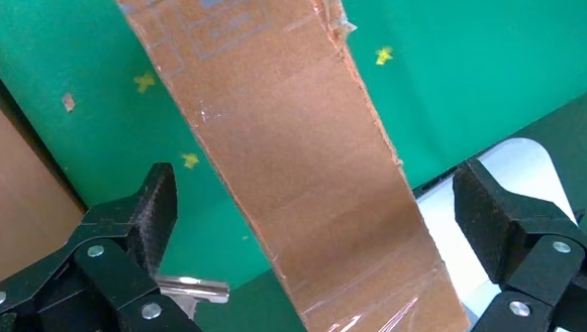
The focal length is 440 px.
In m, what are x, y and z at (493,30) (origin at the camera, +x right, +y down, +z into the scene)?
(0.144, -0.098, 0.314)

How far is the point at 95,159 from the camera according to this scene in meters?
0.28

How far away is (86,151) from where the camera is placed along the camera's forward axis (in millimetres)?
282

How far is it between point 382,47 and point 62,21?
20.2 cm

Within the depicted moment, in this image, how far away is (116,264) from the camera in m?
0.10

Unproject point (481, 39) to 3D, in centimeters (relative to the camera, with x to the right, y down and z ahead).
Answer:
(13.5, -9.1, 31.4)

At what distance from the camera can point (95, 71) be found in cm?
26.7

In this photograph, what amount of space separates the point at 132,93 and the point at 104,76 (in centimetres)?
1.9

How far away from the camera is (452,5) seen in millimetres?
299

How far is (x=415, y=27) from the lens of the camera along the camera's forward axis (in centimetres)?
29.8

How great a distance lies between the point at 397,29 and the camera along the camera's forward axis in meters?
0.29

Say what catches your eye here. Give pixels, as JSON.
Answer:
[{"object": "cardboard box", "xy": [282, 106]}]

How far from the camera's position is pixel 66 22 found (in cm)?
25.5
